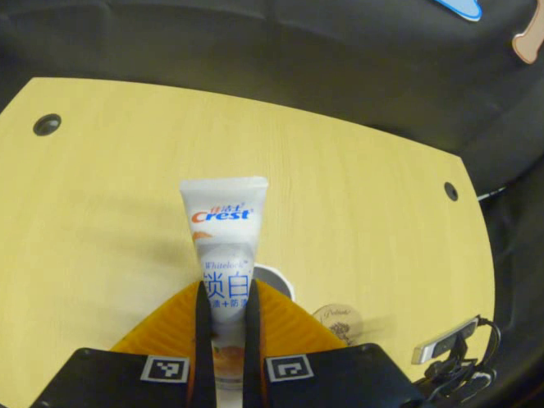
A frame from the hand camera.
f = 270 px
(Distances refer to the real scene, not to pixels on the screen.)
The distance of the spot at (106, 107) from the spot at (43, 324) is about 0.438 m.
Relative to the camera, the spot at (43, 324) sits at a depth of 0.197 m.
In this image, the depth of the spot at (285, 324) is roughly 0.107 m.
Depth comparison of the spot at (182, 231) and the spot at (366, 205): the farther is the spot at (366, 205).
